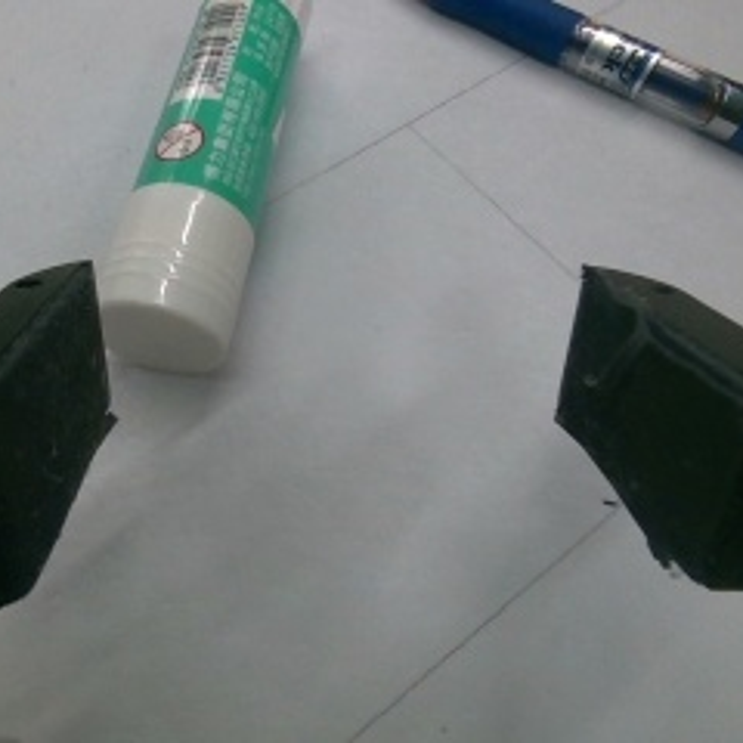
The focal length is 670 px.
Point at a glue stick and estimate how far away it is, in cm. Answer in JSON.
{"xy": [174, 264], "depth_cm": 11.4}
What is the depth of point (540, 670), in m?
0.107
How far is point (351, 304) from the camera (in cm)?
13.8
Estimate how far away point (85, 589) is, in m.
0.114
